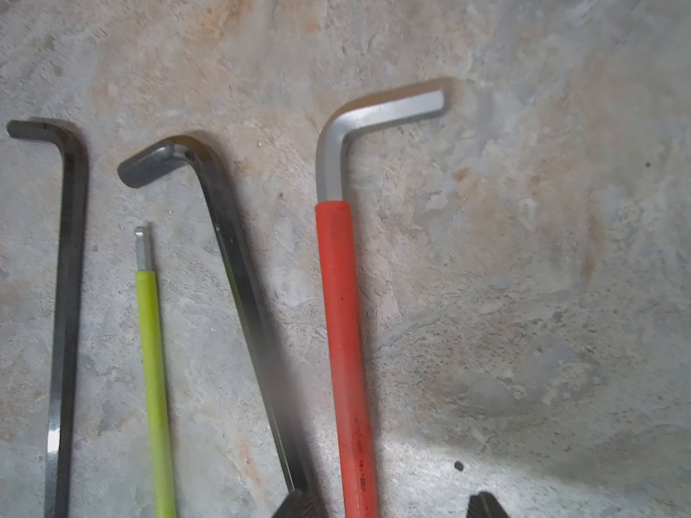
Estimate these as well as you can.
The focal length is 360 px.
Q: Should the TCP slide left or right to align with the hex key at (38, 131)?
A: Left.
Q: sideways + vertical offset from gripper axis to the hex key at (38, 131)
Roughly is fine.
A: 7 inches left; 3 inches up.
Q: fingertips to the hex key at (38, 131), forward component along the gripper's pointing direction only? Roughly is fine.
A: Roughly 5 inches.
